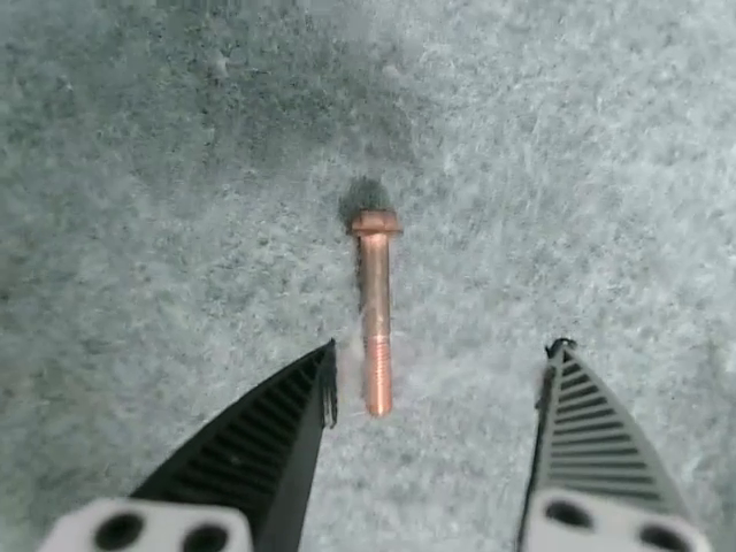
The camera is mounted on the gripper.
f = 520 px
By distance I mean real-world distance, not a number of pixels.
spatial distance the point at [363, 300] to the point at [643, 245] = 4.4 inches.
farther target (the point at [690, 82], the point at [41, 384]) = The point at [690, 82].
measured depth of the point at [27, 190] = 7.0 inches.
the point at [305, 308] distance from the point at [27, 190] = 4.1 inches.
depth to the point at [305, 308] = 7.4 inches.
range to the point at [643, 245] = 8.1 inches.
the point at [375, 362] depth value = 7.3 inches.
